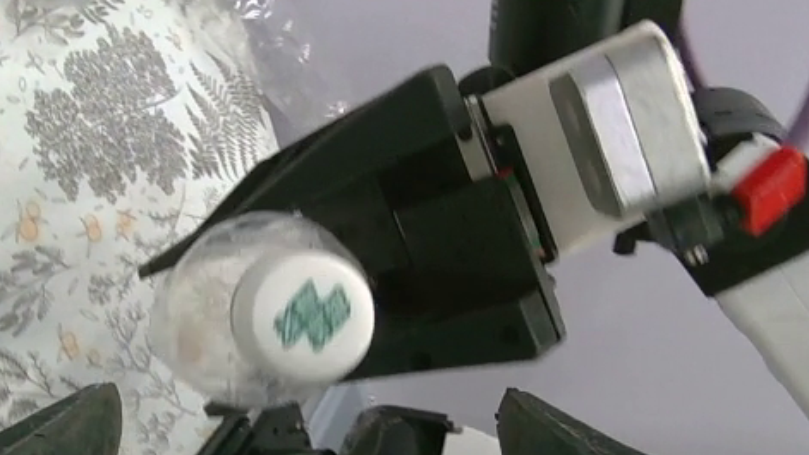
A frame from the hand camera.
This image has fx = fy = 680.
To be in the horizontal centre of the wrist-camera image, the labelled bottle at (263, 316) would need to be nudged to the right.
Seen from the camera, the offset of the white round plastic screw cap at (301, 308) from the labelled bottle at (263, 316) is 0.3 inches right, 0.1 inches up and 0.1 inches forward.
